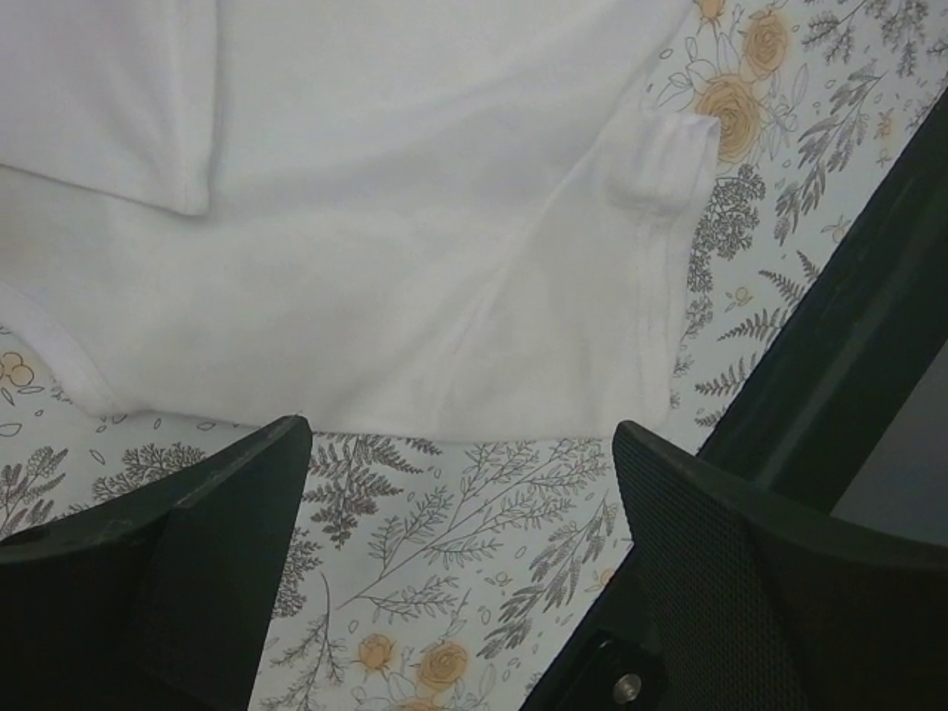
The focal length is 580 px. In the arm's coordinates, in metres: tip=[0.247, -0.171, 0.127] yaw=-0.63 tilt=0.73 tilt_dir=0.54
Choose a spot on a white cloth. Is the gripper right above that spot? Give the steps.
White cloth: at (439, 245)
Spot straight below the gripper: (372, 349)
Error right in the picture ≈ 0.030 m
Error up in the picture ≈ 0.045 m
Picture right, in the arm's axes = (cos(yaw), sin(yaw)) = (cos(-0.63), sin(-0.63)) = (0.808, -0.589)
Picture up, in the arm's axes = (-sin(yaw), cos(yaw)) = (0.589, 0.808)
Move = error right × picture right + error up × picture up = 0.030 × (0.808, -0.589) + 0.045 × (0.589, 0.808) = (0.051, 0.019) m
Goal = tip + move = (0.247, -0.171) + (0.051, 0.019) = (0.298, -0.152) m
Length of the move = √(0.051² + 0.019²) = 0.054 m
Lined up (within 0.02 m)? 0.054 ≥ 0.02, so no
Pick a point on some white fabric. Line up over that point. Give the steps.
White fabric: at (107, 80)
Spot straight below the gripper: (372, 349)
Error right in the picture ≈ -0.093 m
Error up in the picture ≈ 0.103 m
Picture right, in the arm's axes = (cos(yaw), sin(yaw)) = (cos(-0.63), sin(-0.63)) = (0.808, -0.589)
Picture up, in the arm's axes = (-sin(yaw), cos(yaw)) = (0.589, 0.808)
Move = error right × picture right + error up × picture up = -0.093 × (0.808, -0.589) + 0.103 × (0.589, 0.808) = (-0.014, 0.138) m
Goal = tip + move = (0.247, -0.171) + (-0.014, 0.138) = (0.233, -0.033) m
Length of the move = √((-0.014)² + 0.138²) = 0.139 m
Lined up before moving (within 0.02 m)? 0.139 ≥ 0.02, so no
